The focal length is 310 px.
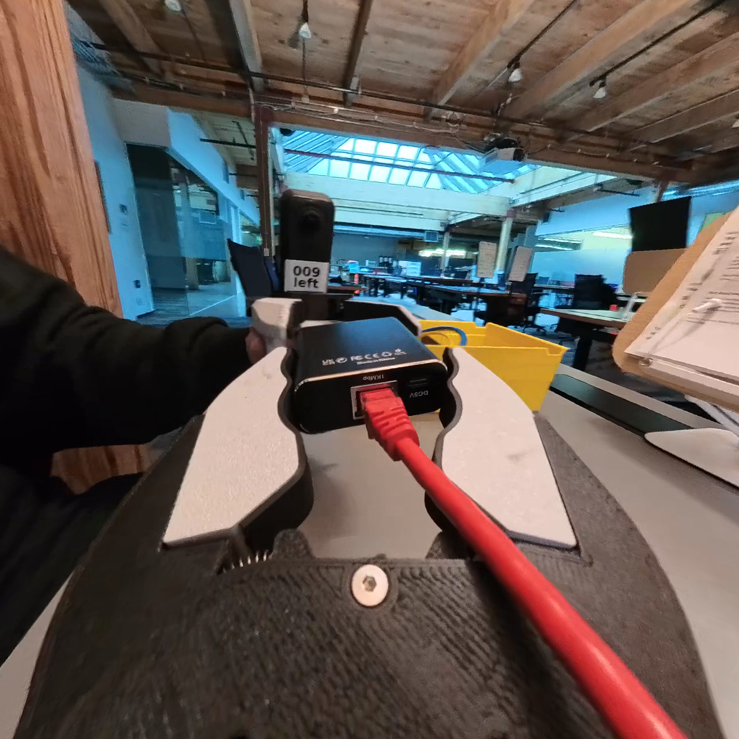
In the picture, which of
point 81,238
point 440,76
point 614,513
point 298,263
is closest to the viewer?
point 614,513

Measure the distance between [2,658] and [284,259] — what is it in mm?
330

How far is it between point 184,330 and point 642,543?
0.349 m

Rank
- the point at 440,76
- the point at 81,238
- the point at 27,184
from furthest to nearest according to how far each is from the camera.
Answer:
the point at 440,76
the point at 81,238
the point at 27,184

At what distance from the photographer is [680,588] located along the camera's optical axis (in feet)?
0.679

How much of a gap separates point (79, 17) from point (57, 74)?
4725 mm

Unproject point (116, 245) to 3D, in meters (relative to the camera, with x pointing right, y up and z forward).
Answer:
(-3.358, 1.647, 4.114)

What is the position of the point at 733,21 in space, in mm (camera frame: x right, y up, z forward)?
(3526, 3366, 3001)

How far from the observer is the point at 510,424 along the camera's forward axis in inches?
3.43

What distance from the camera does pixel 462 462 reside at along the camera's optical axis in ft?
0.249

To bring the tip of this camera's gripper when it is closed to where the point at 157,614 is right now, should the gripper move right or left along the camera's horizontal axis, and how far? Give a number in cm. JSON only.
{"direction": "left", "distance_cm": 3.4}

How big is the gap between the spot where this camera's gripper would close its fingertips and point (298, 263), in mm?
164

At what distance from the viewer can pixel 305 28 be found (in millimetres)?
3118

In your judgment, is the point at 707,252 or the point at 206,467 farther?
the point at 707,252

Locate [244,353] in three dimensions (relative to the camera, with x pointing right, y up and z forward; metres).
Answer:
(-0.122, 0.016, 0.303)

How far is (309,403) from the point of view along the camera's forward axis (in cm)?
10.1

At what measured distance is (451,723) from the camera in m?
0.038

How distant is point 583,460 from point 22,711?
44.8cm

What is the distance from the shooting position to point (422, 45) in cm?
354.7

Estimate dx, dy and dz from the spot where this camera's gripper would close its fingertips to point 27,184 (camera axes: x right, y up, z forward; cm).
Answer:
(-62.9, 33.3, 42.5)

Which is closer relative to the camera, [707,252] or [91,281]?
[707,252]

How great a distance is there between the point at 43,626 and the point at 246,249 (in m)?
1.397

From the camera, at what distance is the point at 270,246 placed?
490.6cm

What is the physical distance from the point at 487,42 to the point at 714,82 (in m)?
3.188

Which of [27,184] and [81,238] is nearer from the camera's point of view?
[27,184]

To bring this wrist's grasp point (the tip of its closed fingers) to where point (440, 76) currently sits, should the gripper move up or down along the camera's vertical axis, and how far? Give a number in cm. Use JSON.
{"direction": "up", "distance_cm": 382.3}

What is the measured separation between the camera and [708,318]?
344mm
